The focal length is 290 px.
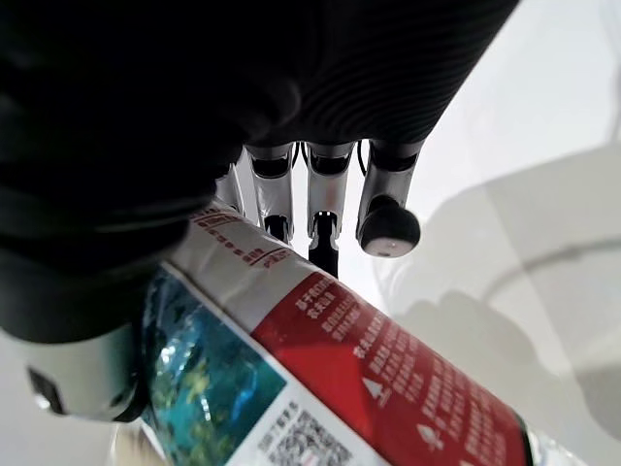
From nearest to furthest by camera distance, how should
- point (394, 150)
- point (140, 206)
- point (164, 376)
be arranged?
point (140, 206) < point (164, 376) < point (394, 150)

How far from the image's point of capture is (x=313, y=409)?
0.182 ft

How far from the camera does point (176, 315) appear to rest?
2.79 inches

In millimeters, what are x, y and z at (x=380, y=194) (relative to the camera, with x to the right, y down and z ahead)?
(32, -20, 118)

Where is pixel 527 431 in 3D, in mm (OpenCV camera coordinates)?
(50, 42, 65)

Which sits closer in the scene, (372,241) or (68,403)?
(68,403)

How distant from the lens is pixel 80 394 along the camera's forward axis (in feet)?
0.214

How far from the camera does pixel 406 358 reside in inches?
2.59

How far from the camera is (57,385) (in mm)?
63

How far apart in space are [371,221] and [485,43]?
69mm

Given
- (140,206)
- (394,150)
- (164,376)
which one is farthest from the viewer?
(394,150)

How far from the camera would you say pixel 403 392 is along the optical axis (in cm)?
5.9

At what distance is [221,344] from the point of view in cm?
6.5

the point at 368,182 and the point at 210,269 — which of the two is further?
the point at 368,182

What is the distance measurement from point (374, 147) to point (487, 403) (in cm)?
8.3

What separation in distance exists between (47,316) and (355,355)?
5.9 cm

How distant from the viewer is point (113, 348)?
64 millimetres

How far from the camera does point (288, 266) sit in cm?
7.8

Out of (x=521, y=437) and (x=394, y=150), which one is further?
(x=394, y=150)

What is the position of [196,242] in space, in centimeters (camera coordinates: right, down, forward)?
(-2.9, -0.1, 8.1)

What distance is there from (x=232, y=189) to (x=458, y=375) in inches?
4.24

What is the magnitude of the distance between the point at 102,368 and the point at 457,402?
0.077m

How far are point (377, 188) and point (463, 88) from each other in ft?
0.558
